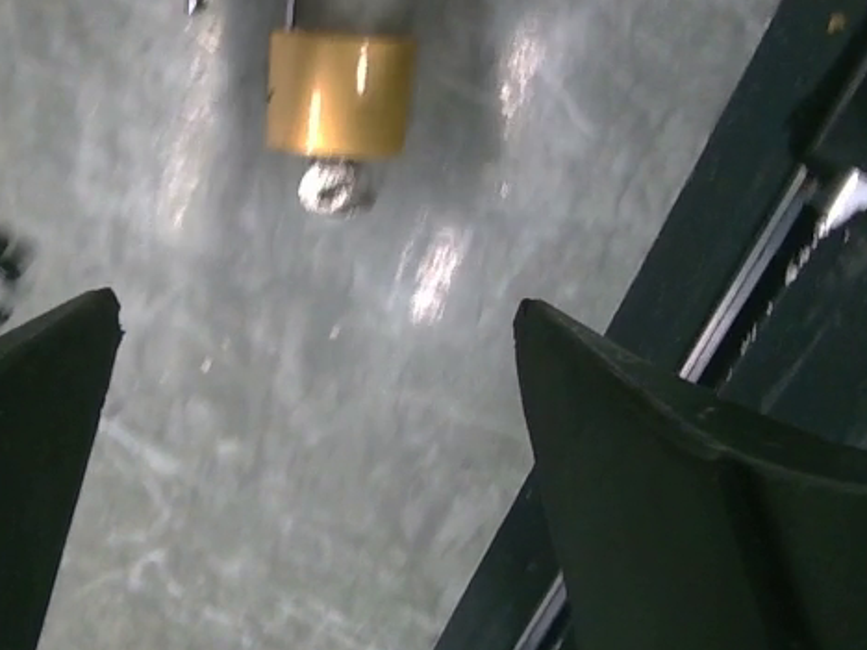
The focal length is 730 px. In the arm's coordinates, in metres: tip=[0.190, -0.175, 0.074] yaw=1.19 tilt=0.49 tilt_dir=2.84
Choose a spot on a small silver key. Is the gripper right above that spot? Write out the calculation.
Small silver key: pixel (334, 186)
Where the gripper would land: (336, 199)
Offset right in the image ≈ -0.001 m
Offset up in the image ≈ 0.004 m
Image right, in the arm's axes = (cos(yaw), sin(yaw)) = (cos(1.19), sin(1.19)) = (0.372, 0.928)
Image up, in the arm's axes = (-sin(yaw), cos(yaw)) = (-0.928, 0.372)
Move = offset right × image right + offset up × image up = -0.001 × (0.372, 0.928) + 0.004 × (-0.928, 0.372) = (-0.004, 0.001) m
Goal = tip + move = (0.190, -0.175) + (-0.004, 0.001) = (0.186, -0.174) m
Distance to move = √((-0.004)² + 0.001²) = 0.004 m
Lined up (within 0.02 m)? 0.004 < 0.02, so yes
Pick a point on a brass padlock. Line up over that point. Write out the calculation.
Brass padlock: pixel (338, 91)
Where the gripper would land: (336, 199)
Offset right in the image ≈ 0.001 m
Offset up in the image ≈ 0.035 m
Image right, in the arm's axes = (cos(yaw), sin(yaw)) = (cos(1.19), sin(1.19)) = (0.372, 0.928)
Image up, in the arm's axes = (-sin(yaw), cos(yaw)) = (-0.928, 0.372)
Move = offset right × image right + offset up × image up = 0.001 × (0.372, 0.928) + 0.035 × (-0.928, 0.372) = (-0.032, 0.014) m
Goal = tip + move = (0.190, -0.175) + (-0.032, 0.014) = (0.158, -0.161) m
Distance to move = √((-0.032)² + 0.014²) = 0.035 m
Already lined up (within 0.02 m)? 0.035 ≥ 0.02, so no
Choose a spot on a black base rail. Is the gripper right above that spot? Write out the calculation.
Black base rail: pixel (791, 260)
Where the gripper would land: (336, 199)
Offset right in the image ≈ 0.136 m
Offset up in the image ≈ -0.018 m
Image right, in the arm's axes = (cos(yaw), sin(yaw)) = (cos(1.19), sin(1.19)) = (0.372, 0.928)
Image up, in the arm's axes = (-sin(yaw), cos(yaw)) = (-0.928, 0.372)
Move = offset right × image right + offset up × image up = 0.136 × (0.372, 0.928) + (-0.018) × (-0.928, 0.372) = (0.067, 0.120) m
Goal = tip + move = (0.190, -0.175) + (0.067, 0.120) = (0.257, -0.055) m
Distance to move = √(0.067² + 0.120²) = 0.137 m
Lined up (within 0.02 m)? 0.137 ≥ 0.02, so no
